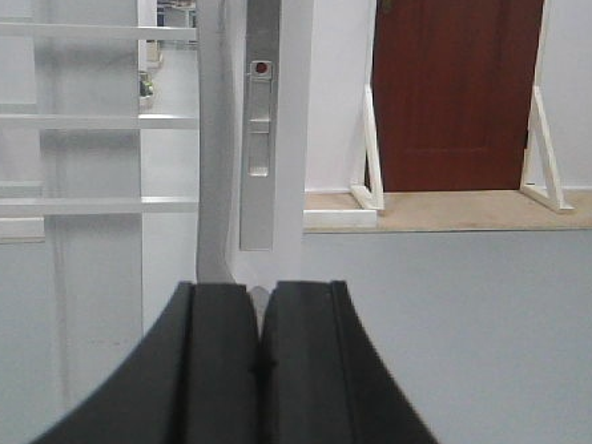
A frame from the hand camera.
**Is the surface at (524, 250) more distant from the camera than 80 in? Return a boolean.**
true

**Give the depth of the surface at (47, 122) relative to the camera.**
I'd estimate 18.1 in.

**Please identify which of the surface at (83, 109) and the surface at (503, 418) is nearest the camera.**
The surface at (83, 109) is closest.

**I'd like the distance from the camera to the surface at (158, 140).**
About 19.6 in.

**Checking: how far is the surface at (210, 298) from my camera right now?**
Approximately 4.3 in.

